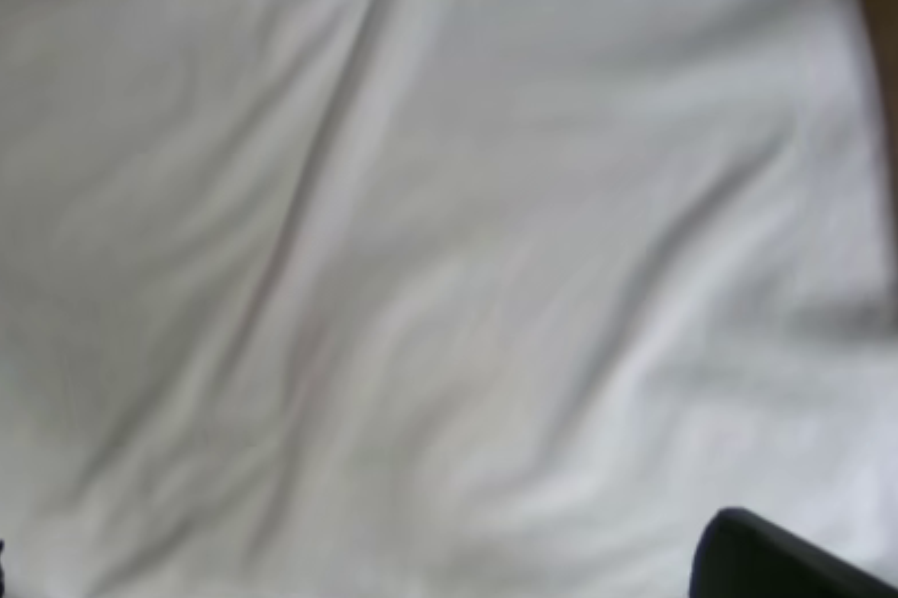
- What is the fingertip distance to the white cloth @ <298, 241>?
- 233 mm
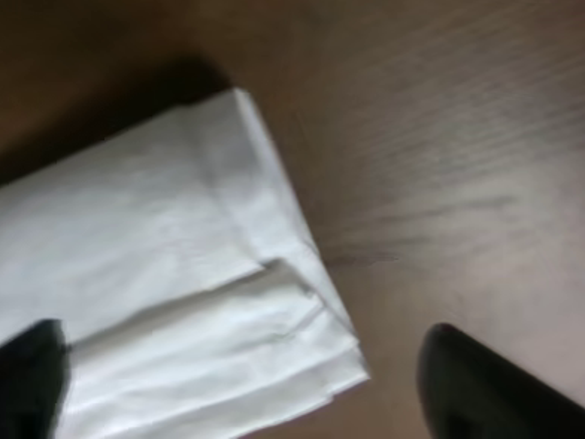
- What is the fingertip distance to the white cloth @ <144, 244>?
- 79 mm
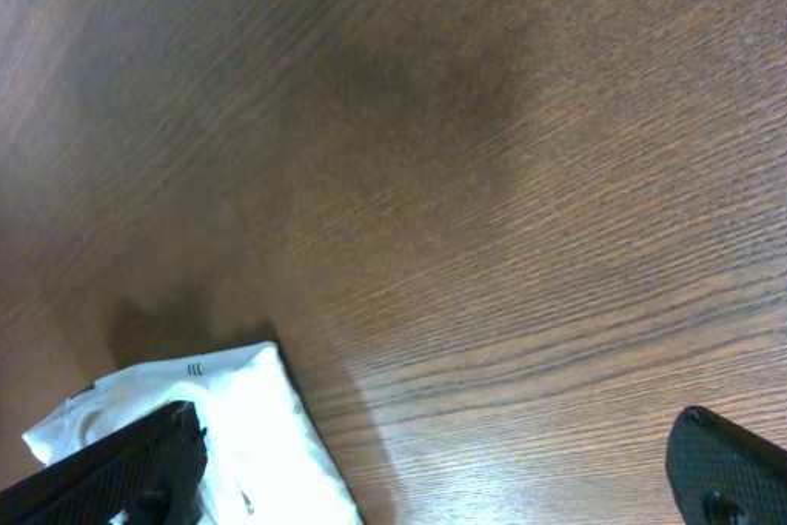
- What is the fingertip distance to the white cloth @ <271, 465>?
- 205 mm
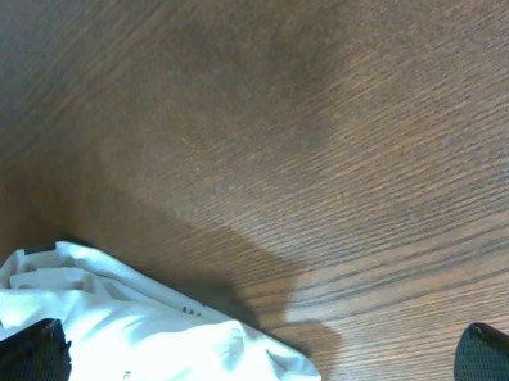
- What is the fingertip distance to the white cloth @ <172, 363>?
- 143 mm
